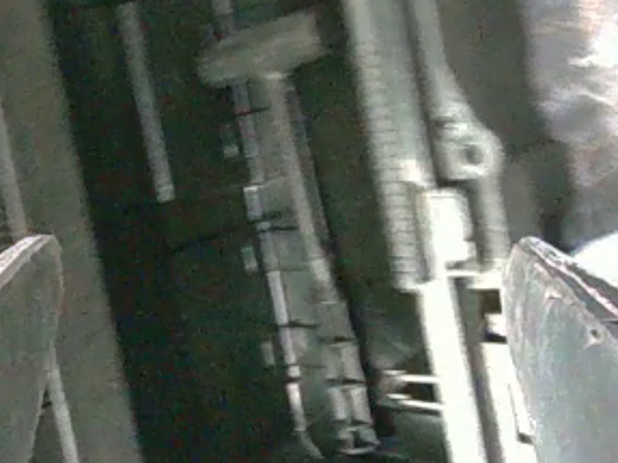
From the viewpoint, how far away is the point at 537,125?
12.70 inches

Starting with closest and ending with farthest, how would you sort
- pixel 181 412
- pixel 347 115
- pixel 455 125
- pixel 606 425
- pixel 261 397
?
pixel 606 425 → pixel 455 125 → pixel 347 115 → pixel 181 412 → pixel 261 397

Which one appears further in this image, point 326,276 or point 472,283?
point 326,276

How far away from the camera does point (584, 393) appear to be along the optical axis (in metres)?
0.11

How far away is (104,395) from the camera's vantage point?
12.22 inches

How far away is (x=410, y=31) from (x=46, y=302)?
126mm

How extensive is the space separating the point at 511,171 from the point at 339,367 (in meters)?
0.20

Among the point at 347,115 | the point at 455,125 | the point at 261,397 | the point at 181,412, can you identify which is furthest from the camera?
the point at 261,397

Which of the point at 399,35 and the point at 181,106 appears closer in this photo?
the point at 399,35

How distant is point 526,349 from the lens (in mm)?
138

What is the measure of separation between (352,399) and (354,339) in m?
0.03

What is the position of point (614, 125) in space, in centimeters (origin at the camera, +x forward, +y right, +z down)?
(30.2, 11.0, -3.8)

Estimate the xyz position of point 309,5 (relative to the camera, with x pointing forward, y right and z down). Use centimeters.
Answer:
(37.5, 0.0, -10.2)

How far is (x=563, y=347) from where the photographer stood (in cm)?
11.9

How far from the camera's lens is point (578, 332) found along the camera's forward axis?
0.11 meters

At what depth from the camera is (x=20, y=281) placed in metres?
0.13

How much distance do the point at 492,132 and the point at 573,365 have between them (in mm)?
114

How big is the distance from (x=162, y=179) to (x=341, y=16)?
11.1 cm

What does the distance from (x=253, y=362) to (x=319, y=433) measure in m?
0.05

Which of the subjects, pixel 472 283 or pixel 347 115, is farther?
pixel 347 115

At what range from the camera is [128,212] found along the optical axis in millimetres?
378

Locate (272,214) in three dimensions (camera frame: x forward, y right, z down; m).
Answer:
(0.420, -0.018, -0.009)

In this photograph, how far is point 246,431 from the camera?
426mm
